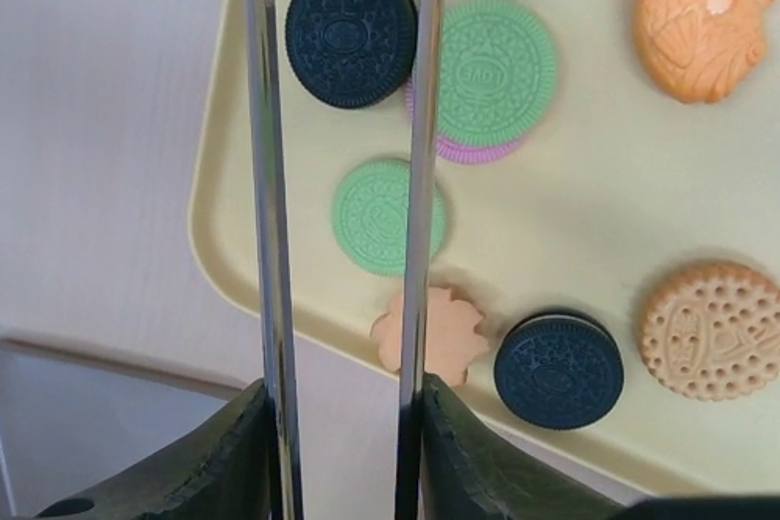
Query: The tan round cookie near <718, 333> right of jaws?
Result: Yep
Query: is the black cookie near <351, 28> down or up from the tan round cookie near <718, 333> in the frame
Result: Up
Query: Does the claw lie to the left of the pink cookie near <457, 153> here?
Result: Yep
